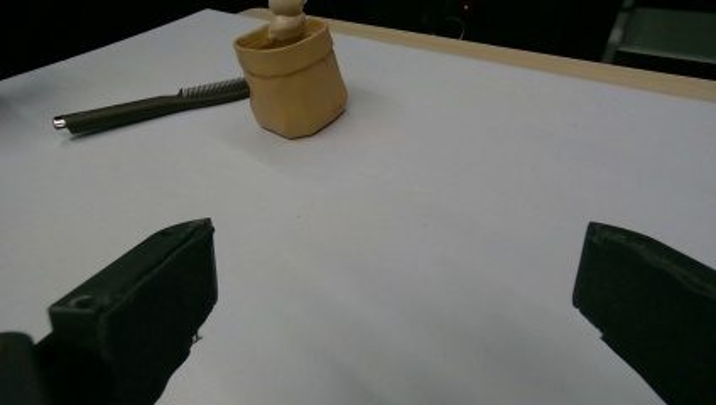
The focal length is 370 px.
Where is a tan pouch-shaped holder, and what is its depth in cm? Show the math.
Pixel: (291, 73)
Opposite edges: (283, 45), (309, 134)
Size in the image = √((309 − 283)² + (134 − 45)²) = 93 px
Physical size ≈ 7.4 cm
Depth = focal length × physical size ÷ size in the image = 370 × 7.4 ÷ 93 = 29.4 cm
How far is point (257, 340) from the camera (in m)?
0.184
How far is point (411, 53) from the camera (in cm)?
42.6
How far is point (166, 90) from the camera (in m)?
0.418
